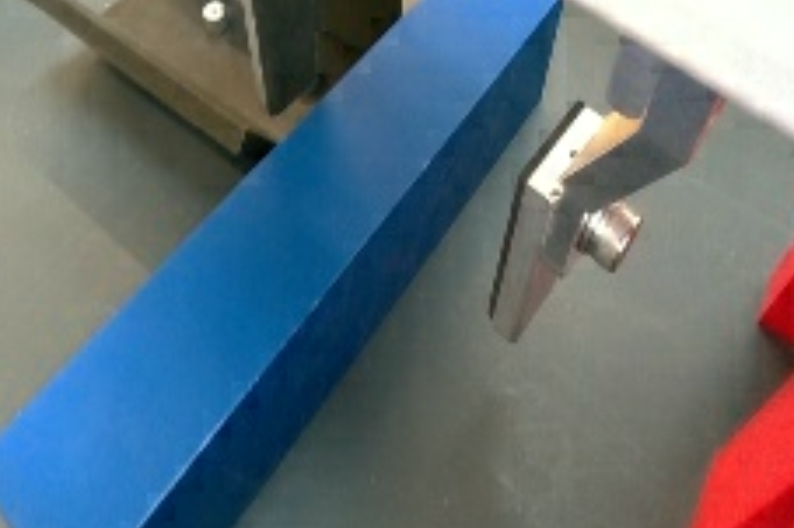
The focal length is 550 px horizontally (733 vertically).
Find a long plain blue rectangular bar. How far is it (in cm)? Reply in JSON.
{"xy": [134, 466], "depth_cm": 11.4}
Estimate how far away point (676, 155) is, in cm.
7.9
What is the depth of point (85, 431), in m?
0.118
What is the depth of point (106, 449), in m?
0.116
